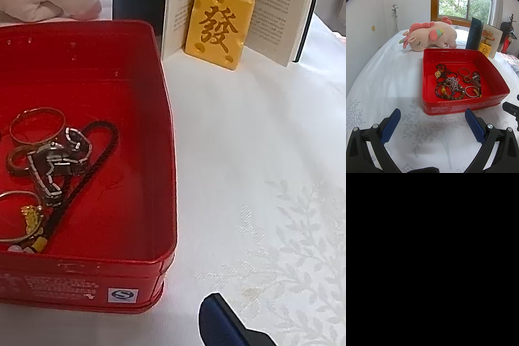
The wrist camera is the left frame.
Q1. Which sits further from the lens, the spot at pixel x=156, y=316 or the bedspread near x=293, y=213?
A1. bedspread near x=293, y=213

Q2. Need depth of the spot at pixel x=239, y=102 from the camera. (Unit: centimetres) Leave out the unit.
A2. 33.9

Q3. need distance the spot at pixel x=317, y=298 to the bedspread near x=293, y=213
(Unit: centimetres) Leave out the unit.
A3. 6.8

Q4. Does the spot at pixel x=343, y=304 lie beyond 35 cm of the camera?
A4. no

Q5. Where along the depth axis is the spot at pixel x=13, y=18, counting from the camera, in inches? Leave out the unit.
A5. 16.3

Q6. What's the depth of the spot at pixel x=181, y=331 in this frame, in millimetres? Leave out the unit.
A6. 184

